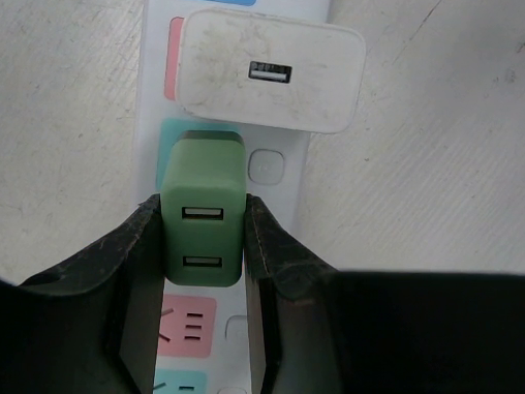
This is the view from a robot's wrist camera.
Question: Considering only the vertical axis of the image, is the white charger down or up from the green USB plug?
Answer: up

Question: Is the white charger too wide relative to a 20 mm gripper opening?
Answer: Yes

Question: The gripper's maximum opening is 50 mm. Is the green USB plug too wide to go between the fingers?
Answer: No

